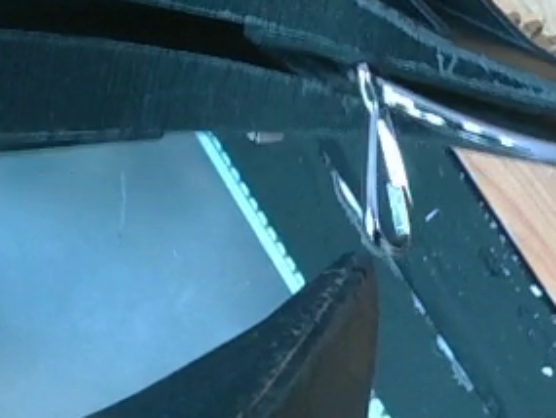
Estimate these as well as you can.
The camera is separated from the spot at pixel (147, 266) by 56.6 cm.
In this photo, of the spot at pixel (0, 223) and the spot at pixel (55, 77), the more distant one is the spot at pixel (0, 223).
As far as I can tell, the spot at pixel (516, 311) is 44.1 cm from the camera.
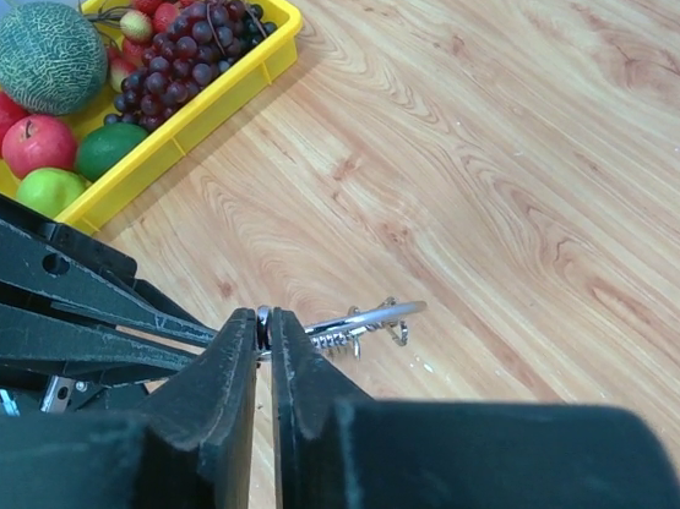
The camera is separated from the spot at pixel (114, 191) by 51.7 cm.
As far as I can tell, the spot at pixel (132, 32) is 56.8 cm from the camera.
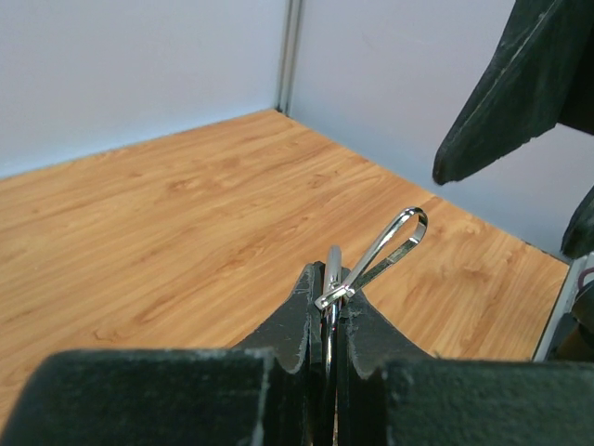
The camera is separated from the spot at pixel (478, 290) by 55.8 cm.
As far as I can tell, the spot at pixel (99, 299) is 46.3 cm from the camera.
